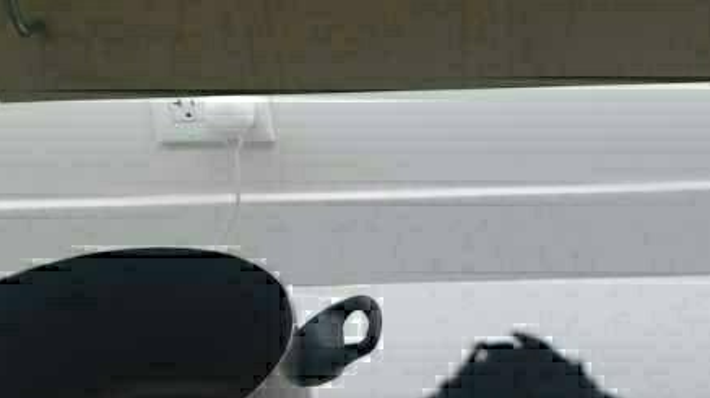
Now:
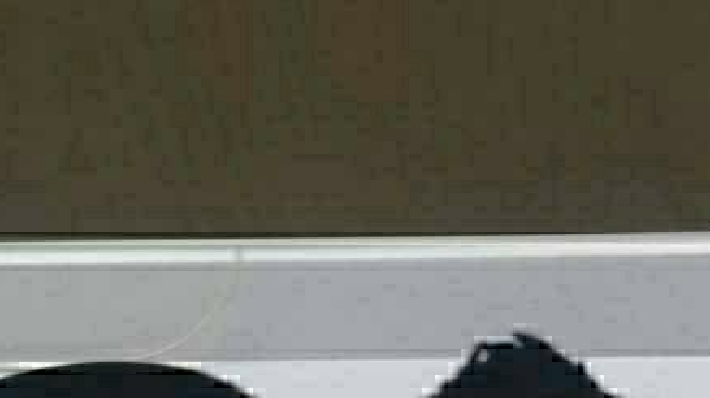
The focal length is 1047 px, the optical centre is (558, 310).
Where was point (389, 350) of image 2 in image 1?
[381, 274]
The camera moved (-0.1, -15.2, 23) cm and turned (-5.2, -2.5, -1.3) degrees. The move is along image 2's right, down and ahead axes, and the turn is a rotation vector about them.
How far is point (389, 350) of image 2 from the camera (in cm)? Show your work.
In image 1: (381, 274)
Lens distortion: small
With the camera's turn undone = (381, 274) rotated by (5.2, 2.5, 1.3) degrees = (429, 175)
Disparity in y = 175 - 350 = -175 px
Pixels from centre = 175 - 310 = -135 px
Depth = (focal length * move down - pixels from centre * move ahead) / disparity = (1047 * (-15.2) - (-135) * 23) / (-175) = (-15914.4 - (-3105)) / (-175) = -12809.4 / (-175) = 73.2 cm
